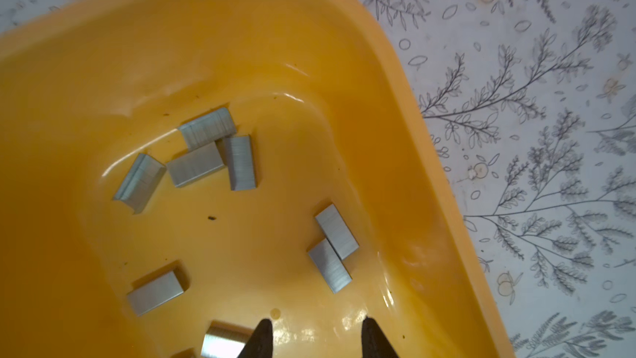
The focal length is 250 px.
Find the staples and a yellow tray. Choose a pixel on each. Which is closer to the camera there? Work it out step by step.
Staples: pixel (336, 231), depth ≈ 13.2 cm
Yellow tray: pixel (408, 131), depth ≈ 7.4 cm
Compare the depths: 7.4 < 13.2
Answer: yellow tray
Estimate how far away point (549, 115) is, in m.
0.147
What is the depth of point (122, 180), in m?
0.124
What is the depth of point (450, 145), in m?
0.143
